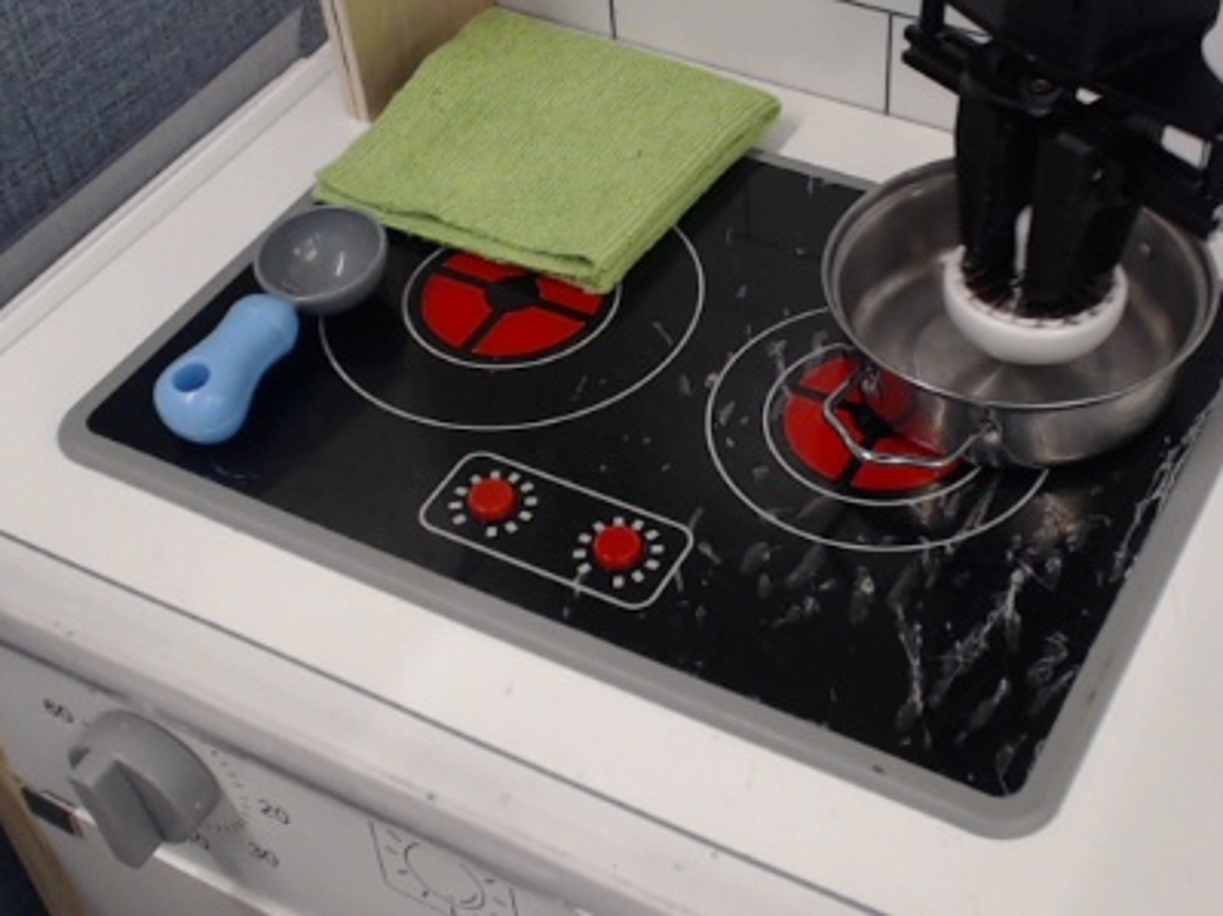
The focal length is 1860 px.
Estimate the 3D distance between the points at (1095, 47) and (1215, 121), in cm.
3.1
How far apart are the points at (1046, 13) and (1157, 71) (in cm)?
2.8
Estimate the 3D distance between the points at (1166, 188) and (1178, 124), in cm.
1.9
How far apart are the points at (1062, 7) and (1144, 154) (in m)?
0.039
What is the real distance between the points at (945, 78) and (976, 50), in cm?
1.0
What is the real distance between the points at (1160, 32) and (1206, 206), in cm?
4.4
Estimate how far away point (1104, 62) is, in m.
0.417
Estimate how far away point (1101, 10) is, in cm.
40.6
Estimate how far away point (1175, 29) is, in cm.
42.8
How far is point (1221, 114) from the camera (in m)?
0.404
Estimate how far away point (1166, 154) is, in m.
0.425
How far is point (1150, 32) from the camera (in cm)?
42.2
